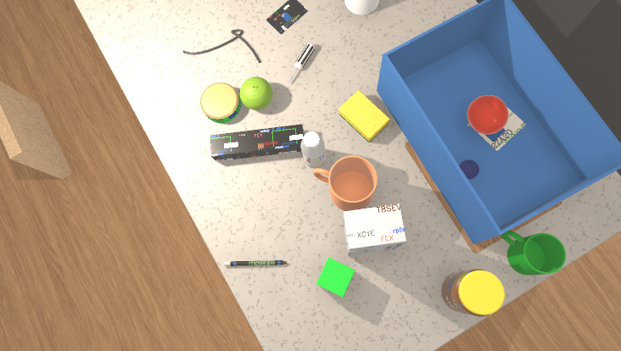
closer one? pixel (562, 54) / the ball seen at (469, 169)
The ball seen at (469, 169).
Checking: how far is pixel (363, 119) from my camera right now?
1.011 metres.
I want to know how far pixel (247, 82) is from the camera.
1.016 metres.
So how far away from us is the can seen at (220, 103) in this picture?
1.038 metres.
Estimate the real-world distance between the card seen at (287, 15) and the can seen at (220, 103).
0.267 metres.
